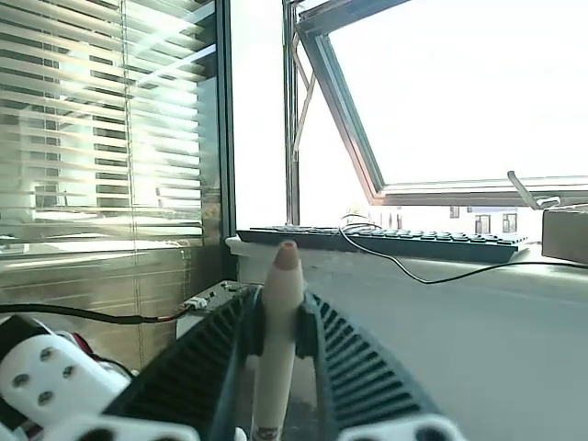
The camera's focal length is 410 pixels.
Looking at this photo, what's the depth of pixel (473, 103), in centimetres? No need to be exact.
Its depth is about 84 cm.
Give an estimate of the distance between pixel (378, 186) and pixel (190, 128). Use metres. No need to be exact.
Around 0.53 m, point to point.
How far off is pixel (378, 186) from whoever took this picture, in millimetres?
Close to 1090 mm.
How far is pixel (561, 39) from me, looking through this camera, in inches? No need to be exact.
Roughly 27 in from the viewpoint.
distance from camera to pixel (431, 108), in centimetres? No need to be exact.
Close to 91 cm.
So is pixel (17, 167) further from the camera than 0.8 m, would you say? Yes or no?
No.
